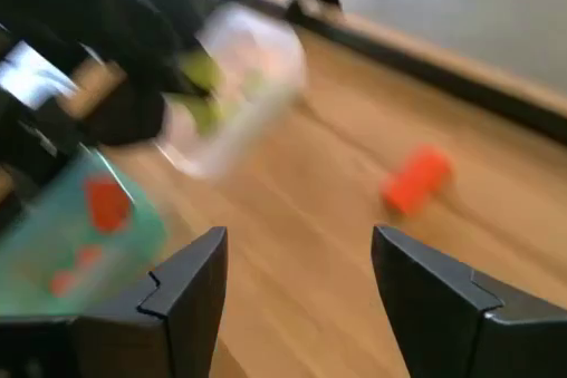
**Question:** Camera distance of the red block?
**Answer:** 319 mm

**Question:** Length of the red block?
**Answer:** 68 mm

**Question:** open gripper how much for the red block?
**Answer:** 35 mm

